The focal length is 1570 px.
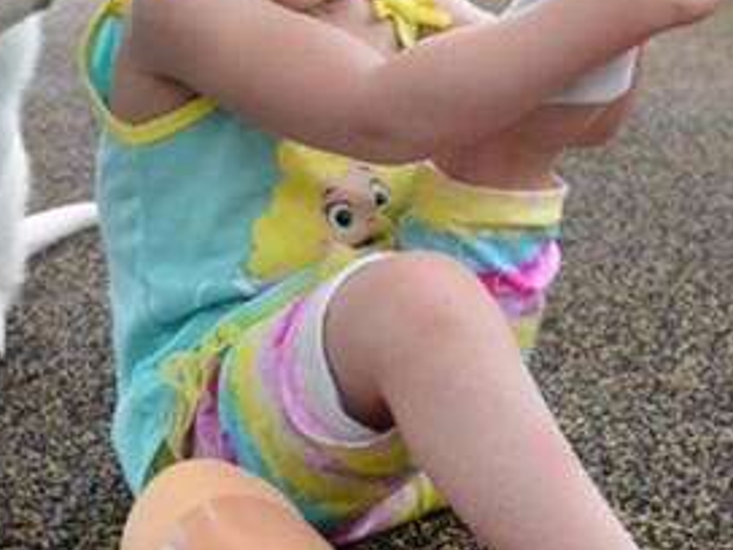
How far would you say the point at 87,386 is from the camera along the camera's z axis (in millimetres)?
1033

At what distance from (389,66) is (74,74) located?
1.55m

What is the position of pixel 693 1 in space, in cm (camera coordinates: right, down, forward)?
(13, -11, 62)

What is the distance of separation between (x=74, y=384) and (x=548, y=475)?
1.62ft

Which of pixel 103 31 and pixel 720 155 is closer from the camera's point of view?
pixel 103 31

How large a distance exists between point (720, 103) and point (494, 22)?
4.56 feet

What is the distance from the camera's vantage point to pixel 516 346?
2.18 ft

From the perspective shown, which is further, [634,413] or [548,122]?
[634,413]

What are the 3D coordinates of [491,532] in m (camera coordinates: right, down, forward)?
(0.05, 0.10, 0.63)

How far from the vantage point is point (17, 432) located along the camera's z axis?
0.95m

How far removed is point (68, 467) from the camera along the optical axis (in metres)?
0.90

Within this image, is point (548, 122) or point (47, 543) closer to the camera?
point (548, 122)

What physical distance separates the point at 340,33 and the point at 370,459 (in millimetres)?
190

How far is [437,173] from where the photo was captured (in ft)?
2.41

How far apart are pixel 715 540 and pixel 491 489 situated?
0.76ft

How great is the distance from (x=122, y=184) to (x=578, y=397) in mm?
351

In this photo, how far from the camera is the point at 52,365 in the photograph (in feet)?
3.53

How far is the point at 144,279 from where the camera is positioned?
2.65 ft

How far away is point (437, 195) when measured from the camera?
28.8 inches

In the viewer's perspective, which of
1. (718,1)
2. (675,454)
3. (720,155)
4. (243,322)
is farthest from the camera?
(720,155)

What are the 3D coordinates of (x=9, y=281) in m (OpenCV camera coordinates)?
(-0.26, 0.00, 1.17)

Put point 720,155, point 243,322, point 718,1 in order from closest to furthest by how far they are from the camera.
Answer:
1. point 718,1
2. point 243,322
3. point 720,155

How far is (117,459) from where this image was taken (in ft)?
2.96
